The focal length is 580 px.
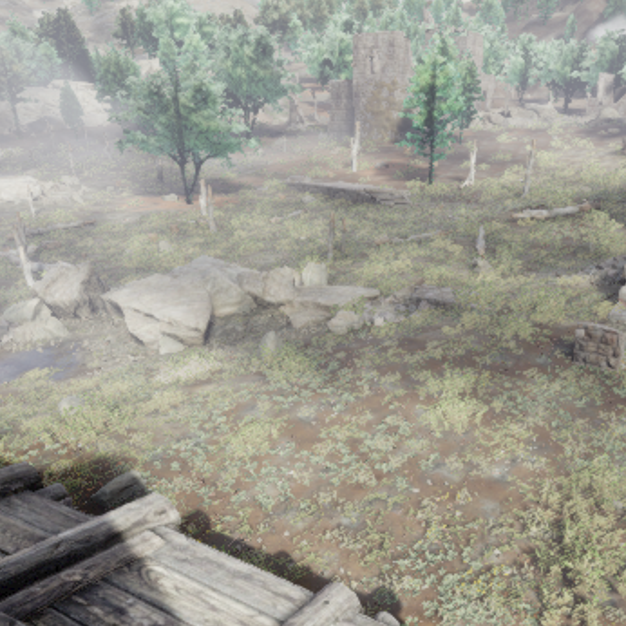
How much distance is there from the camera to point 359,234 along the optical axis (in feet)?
116

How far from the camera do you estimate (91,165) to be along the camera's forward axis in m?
73.9

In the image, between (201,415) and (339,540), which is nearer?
(339,540)

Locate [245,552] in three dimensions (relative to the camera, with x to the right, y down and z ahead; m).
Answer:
(-1.26, 4.59, 10.91)

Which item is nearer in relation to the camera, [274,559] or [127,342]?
[274,559]

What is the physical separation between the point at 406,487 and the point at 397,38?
6580cm

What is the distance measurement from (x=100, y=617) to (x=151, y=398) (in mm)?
12519

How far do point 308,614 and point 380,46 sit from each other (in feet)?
239

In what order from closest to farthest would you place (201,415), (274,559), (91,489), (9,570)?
1. (9,570)
2. (274,559)
3. (91,489)
4. (201,415)

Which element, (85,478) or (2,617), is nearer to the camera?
(2,617)

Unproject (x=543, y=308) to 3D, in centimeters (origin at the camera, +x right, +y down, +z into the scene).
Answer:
(758, -15, 1819)

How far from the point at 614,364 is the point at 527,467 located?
490cm

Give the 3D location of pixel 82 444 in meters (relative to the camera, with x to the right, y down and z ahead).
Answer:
(-5.08, 3.04, 13.83)

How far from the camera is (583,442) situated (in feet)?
40.9

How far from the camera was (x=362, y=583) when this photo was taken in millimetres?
9799

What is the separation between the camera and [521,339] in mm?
16988

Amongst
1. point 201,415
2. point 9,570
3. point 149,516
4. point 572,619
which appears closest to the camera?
point 9,570

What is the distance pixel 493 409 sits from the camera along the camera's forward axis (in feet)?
46.9

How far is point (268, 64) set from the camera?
256ft

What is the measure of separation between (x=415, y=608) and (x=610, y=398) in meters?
8.13

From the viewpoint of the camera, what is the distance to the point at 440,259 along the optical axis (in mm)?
27574

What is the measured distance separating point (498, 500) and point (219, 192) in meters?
48.3

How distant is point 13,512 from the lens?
19.9 ft
